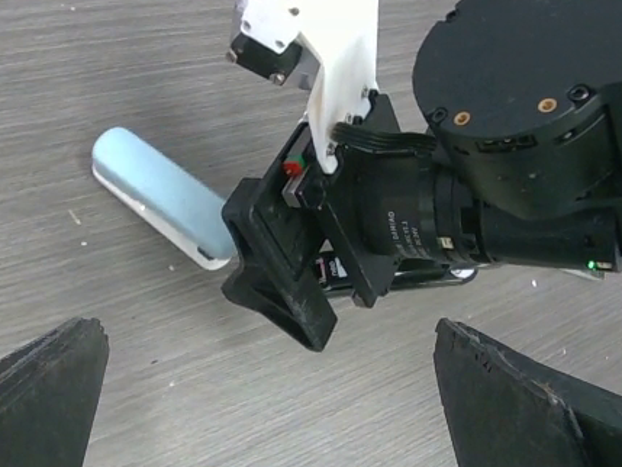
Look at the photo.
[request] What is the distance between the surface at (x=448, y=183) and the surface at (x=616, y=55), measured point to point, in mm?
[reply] Estimated: 88 mm.
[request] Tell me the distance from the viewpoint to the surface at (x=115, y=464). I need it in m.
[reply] Roughly 0.317 m.
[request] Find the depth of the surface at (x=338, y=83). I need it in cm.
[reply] I'd say 22.4 cm.
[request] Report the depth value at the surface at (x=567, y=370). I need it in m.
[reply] I'd say 0.481 m.
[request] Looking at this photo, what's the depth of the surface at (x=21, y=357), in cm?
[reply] It's roughly 10.7 cm from the lens.
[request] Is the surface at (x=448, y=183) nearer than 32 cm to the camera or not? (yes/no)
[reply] Yes.
